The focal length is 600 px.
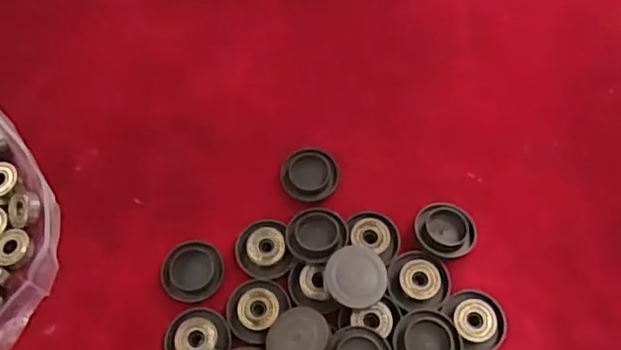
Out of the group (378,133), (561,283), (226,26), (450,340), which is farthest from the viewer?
(226,26)

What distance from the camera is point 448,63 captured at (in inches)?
15.20

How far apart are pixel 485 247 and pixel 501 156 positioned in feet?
0.198

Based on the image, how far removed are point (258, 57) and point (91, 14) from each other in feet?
0.403

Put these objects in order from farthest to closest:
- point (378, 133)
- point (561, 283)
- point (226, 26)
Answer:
point (226, 26) → point (378, 133) → point (561, 283)

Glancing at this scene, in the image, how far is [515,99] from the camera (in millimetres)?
378

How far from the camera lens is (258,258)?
0.326 meters

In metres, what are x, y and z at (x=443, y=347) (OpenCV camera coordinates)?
(0.066, 0.086, 0.302)

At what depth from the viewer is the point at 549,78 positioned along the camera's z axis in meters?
0.383

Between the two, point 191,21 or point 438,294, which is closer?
point 438,294

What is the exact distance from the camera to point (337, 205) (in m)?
0.346

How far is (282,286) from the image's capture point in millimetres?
321

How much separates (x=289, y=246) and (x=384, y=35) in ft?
0.529

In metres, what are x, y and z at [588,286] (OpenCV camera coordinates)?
(0.152, 0.061, 0.330)

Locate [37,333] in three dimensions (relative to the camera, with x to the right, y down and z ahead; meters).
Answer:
(-0.143, 0.083, 0.317)

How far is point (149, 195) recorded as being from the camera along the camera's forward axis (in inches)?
13.80

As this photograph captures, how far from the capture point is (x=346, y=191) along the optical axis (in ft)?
1.151

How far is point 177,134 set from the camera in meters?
0.373

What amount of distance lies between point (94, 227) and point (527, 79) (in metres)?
0.277

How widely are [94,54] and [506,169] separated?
27.2 centimetres

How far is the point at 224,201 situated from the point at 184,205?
2.3 cm

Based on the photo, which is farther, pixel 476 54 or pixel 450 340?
pixel 476 54

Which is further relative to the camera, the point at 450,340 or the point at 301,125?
the point at 301,125
